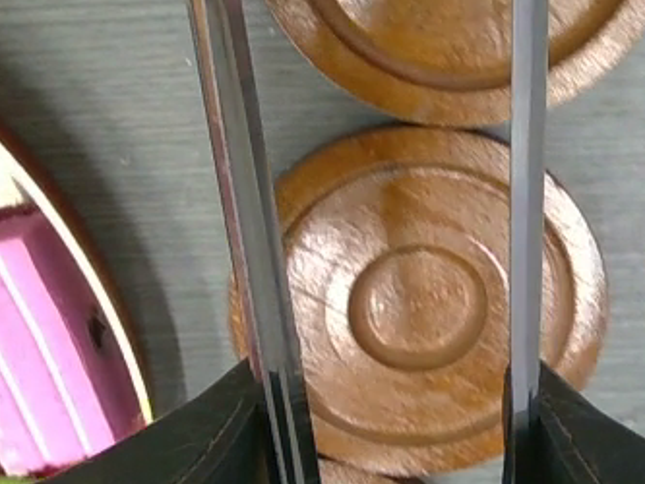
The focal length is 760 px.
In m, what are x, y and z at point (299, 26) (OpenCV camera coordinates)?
(-0.005, -0.054, 0.193)

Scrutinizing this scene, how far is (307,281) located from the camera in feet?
0.713

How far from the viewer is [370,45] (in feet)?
0.638

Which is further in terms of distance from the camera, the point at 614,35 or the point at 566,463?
the point at 614,35

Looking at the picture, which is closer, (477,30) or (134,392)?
(477,30)

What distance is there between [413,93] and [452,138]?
0.015 m

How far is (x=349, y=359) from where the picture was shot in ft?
0.736

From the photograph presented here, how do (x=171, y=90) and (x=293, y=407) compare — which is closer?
(x=293, y=407)

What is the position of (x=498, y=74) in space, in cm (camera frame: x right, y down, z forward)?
(4.5, -4.3, 19.3)

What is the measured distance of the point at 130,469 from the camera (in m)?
0.087

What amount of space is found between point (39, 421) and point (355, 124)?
0.385 feet

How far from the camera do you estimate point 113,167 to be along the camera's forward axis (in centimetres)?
22.0

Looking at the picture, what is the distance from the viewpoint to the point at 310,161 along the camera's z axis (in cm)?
20.5

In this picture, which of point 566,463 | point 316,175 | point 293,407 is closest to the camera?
point 566,463

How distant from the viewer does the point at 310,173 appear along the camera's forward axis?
0.206 metres

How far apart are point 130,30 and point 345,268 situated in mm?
85

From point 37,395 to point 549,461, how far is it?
0.512 ft

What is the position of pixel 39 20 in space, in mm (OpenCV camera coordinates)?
(-73, -57, 209)

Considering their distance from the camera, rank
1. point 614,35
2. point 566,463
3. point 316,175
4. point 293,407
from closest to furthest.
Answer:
point 566,463
point 293,407
point 614,35
point 316,175

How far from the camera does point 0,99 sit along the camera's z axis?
21.6 centimetres

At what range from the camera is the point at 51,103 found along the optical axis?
0.707ft

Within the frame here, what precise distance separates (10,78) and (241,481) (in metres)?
0.152

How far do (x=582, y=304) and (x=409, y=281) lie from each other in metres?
0.050
